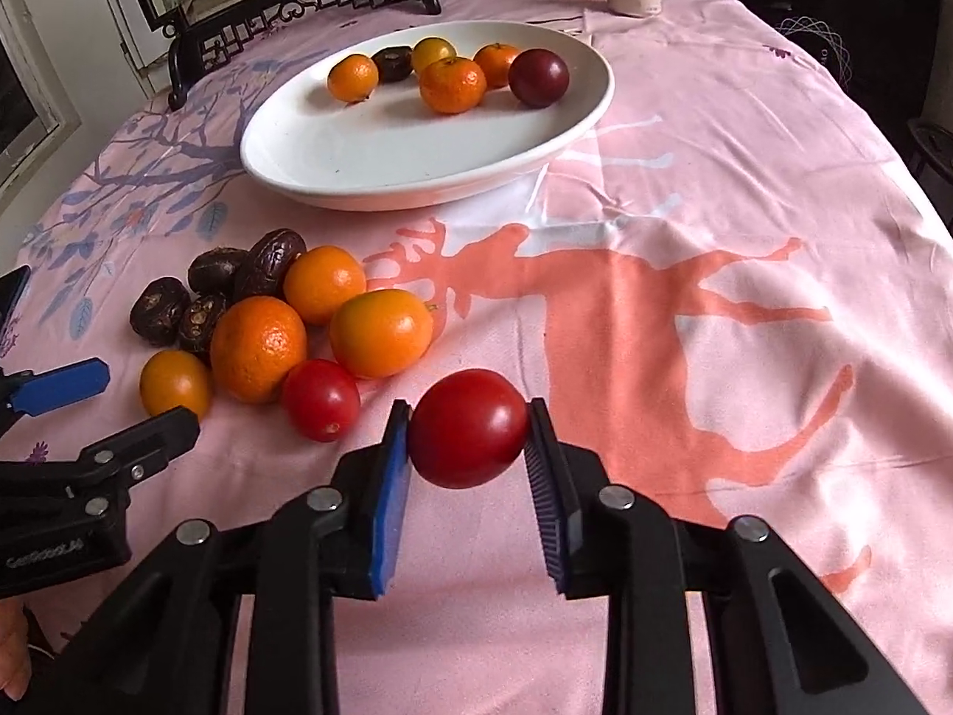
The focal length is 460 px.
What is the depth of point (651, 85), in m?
0.300
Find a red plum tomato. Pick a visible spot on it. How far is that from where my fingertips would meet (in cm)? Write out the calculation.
Where the fingertips would meet: at (476, 424), depth ≈ 12.9 cm
Red plum tomato: at (468, 427), depth ≈ 10.5 cm
Ahead = object depth - fingertip depth = 10.5 - 12.9 = -2.4 cm
Right of the fingertips ≈ -0.2 cm
Down from the fingertips ≈ -0.6 cm
Distance = √(ahead² + right² + down²) = √((-2.4)² + (-0.2)² + (-0.6)²) = 2.5 cm
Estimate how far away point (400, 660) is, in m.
0.107
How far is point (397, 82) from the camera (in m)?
0.346
